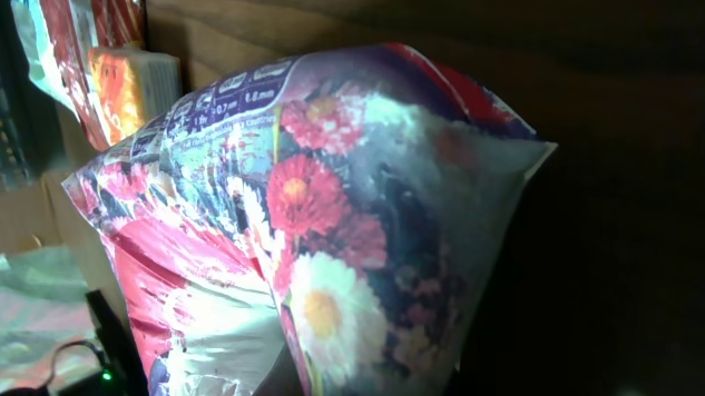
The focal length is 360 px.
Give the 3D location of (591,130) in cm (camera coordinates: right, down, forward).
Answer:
(4.5, -1.3, 6.7)

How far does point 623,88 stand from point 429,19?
0.04 meters

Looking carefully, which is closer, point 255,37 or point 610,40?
point 610,40

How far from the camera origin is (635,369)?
0.235 ft

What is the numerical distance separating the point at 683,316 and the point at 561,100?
0.04m

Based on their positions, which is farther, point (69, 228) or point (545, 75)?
point (69, 228)

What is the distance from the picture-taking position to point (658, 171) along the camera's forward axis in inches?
2.44

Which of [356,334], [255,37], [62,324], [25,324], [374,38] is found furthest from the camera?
[62,324]

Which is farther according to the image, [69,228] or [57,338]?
[57,338]

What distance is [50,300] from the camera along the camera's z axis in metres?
0.90

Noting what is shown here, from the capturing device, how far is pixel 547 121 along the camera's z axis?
0.07m

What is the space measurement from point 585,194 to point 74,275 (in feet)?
3.82

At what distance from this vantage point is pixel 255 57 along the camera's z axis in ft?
0.44

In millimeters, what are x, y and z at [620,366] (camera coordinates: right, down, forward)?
(54, 34, 73)

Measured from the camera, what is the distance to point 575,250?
74 millimetres

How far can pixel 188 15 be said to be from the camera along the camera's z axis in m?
0.16

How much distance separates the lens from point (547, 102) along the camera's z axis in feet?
0.23

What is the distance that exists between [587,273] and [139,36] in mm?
230

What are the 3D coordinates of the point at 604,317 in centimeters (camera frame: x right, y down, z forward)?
(5.1, 2.4, 7.3)

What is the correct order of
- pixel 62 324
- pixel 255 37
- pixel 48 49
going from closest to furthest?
pixel 255 37 → pixel 48 49 → pixel 62 324

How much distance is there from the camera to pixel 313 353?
6.2 centimetres

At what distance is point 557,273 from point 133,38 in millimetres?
226
